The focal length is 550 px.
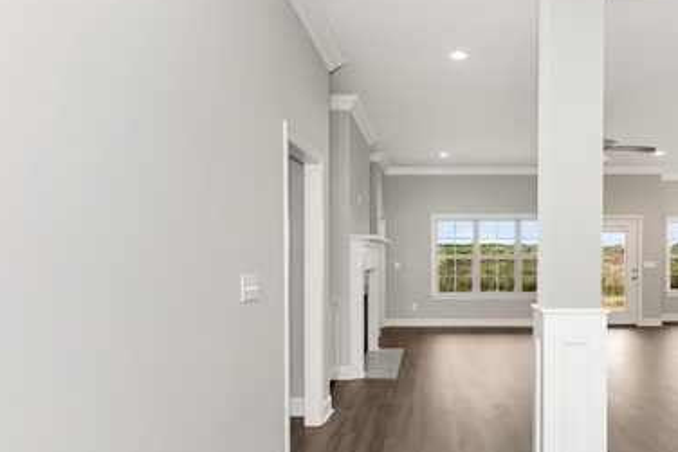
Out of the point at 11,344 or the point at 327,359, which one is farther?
the point at 327,359

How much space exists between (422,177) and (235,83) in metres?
7.61

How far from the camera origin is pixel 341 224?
5.23 meters

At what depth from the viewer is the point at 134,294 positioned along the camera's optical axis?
5.21 feet

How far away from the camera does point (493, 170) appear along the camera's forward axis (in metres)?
9.51

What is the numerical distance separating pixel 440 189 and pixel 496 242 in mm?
1356

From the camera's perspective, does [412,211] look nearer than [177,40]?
No

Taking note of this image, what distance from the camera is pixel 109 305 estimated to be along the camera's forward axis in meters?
1.48

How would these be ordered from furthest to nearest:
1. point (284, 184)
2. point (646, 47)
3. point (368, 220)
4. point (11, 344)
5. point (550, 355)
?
point (368, 220) > point (646, 47) > point (284, 184) > point (550, 355) > point (11, 344)

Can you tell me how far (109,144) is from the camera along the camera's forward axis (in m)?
1.50

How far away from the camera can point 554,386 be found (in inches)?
88.2

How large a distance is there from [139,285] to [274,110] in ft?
4.98

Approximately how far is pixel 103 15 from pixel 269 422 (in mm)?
1939

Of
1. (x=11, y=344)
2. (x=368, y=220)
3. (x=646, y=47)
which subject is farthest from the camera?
(x=368, y=220)

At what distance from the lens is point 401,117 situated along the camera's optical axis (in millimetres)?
6242

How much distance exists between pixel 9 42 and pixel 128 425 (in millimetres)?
945

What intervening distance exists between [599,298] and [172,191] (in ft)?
5.69

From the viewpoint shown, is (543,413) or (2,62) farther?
(543,413)

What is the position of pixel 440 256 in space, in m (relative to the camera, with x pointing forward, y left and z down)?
(9.66, -1.83, 0.55)

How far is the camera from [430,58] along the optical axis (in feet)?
14.4

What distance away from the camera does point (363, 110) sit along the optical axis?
19.3 ft

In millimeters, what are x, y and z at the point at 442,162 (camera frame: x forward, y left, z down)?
(9209, -1759, -1042)

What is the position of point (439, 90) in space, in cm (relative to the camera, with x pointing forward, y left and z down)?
(521, -95, -125)
